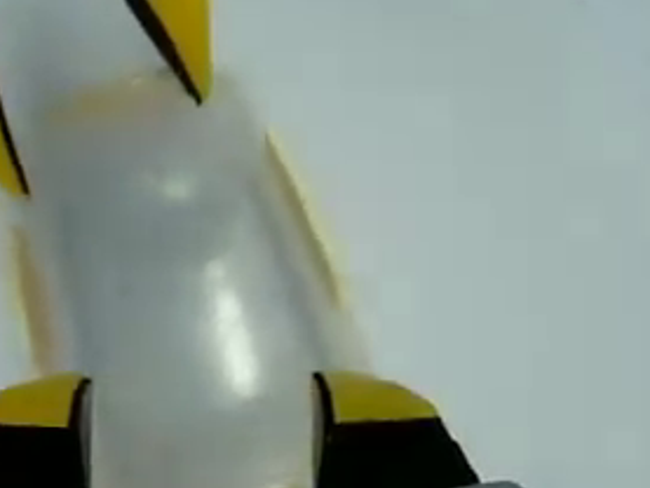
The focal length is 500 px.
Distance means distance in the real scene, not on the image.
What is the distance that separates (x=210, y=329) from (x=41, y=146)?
5.74 inches

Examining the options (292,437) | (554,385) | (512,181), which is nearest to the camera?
(292,437)

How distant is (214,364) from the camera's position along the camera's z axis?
0.742 feet

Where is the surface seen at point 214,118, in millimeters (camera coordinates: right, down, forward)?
(-62, -71, 270)

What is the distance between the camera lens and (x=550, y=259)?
267 millimetres

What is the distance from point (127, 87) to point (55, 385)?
226 millimetres

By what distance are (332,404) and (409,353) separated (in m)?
0.145

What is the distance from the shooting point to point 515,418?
0.235 meters

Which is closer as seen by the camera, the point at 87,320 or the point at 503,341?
the point at 87,320

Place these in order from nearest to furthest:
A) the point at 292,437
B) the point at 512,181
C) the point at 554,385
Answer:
the point at 292,437, the point at 554,385, the point at 512,181

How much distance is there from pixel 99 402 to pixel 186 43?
16.9 centimetres

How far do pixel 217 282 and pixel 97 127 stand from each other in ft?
0.382

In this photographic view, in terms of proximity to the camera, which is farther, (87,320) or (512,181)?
(512,181)

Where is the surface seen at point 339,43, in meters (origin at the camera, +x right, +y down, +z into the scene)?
(0.013, -0.126, 0.300)

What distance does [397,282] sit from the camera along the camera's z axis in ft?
0.826

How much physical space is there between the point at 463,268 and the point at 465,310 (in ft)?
0.074

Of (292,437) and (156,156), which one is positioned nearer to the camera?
(292,437)

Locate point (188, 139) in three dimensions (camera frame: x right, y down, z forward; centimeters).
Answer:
(-7.5, -5.8, 26.3)

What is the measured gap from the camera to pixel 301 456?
8.57 inches

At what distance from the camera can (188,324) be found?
231mm

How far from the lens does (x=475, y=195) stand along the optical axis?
0.274m

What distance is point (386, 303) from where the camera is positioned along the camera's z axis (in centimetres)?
24.7

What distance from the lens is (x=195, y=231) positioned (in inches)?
9.71
